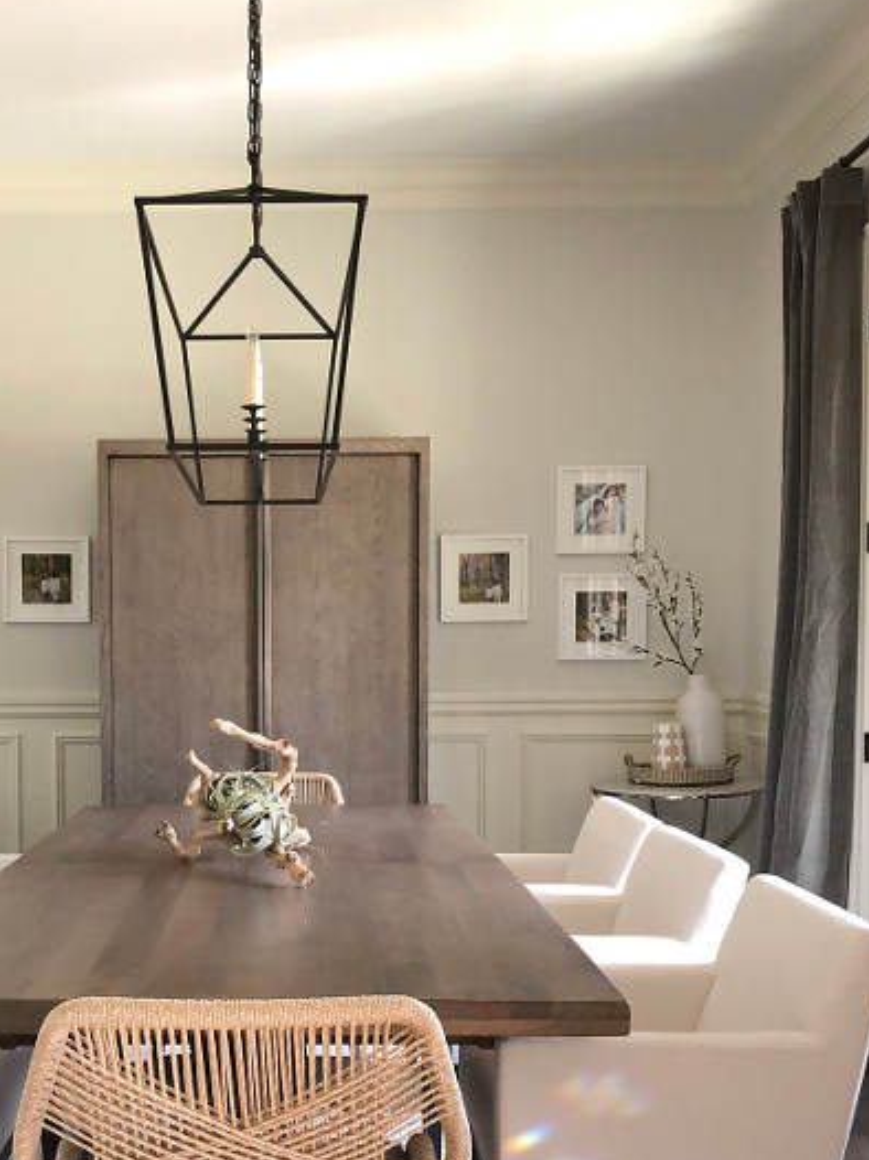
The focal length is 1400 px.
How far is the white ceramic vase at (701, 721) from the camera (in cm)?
495.7
